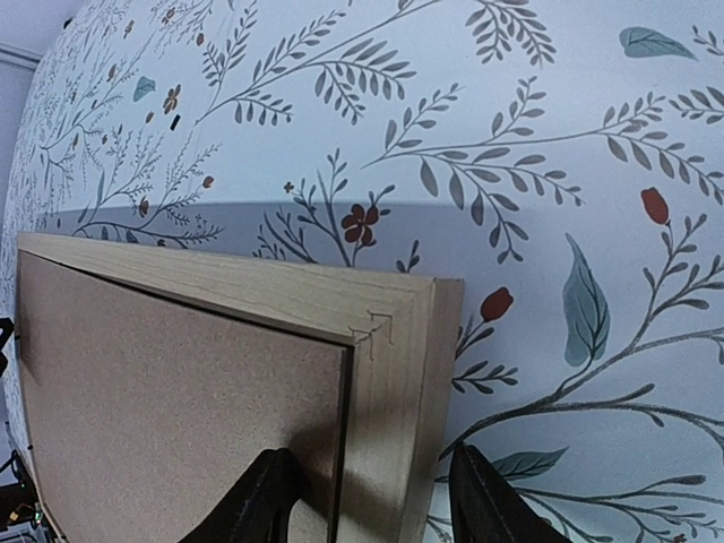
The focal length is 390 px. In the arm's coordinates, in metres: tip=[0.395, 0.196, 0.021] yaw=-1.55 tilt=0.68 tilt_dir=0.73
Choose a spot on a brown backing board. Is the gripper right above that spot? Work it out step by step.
Brown backing board: at (156, 396)
Spot straight below the gripper: (369, 467)
Offset right in the image ≈ -0.088 m
Offset up in the image ≈ 0.008 m
Image right, in the arm's axes = (cos(yaw), sin(yaw)) = (cos(-1.55), sin(-1.55)) = (0.021, -1.000)
Image up, in the arm's axes = (-sin(yaw), cos(yaw)) = (1.000, 0.021)
Move = offset right × image right + offset up × image up = -0.088 × (0.021, -1.000) + 0.008 × (1.000, 0.021) = (0.006, 0.088) m
New position = tip + move = (0.395, 0.196) + (0.006, 0.088) = (0.401, 0.284) m
Distance to move = √(0.006² + 0.088²) = 0.088 m
Lined up (within 0.02 m)? 0.088 ≥ 0.02, so no
